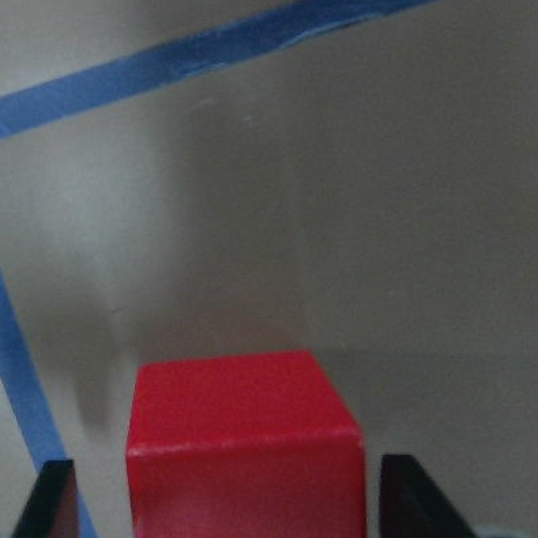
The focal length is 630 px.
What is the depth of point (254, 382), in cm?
15.8
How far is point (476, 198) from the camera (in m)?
0.169
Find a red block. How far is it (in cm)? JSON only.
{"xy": [247, 447], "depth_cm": 13.1}
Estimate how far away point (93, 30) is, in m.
0.158
